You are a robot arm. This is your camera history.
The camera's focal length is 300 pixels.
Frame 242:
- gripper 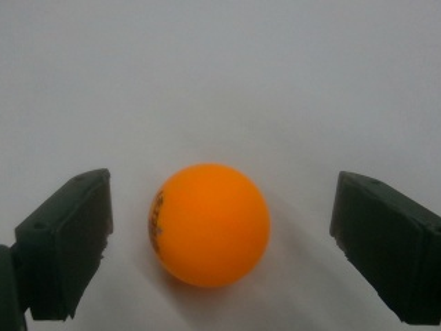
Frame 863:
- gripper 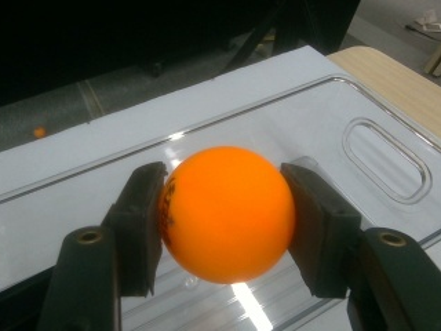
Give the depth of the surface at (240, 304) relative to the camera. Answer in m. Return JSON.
{"value_m": 0.170}

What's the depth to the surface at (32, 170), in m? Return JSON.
{"value_m": 0.219}

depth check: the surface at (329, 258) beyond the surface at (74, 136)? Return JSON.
{"value": false}

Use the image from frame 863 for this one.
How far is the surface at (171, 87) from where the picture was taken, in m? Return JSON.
{"value_m": 1.313}

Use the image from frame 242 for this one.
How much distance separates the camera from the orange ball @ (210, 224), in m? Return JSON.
{"value_m": 0.086}

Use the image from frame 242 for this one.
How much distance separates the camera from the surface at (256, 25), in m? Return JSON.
{"value_m": 0.199}

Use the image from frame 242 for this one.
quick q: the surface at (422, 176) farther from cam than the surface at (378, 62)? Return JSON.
{"value": false}

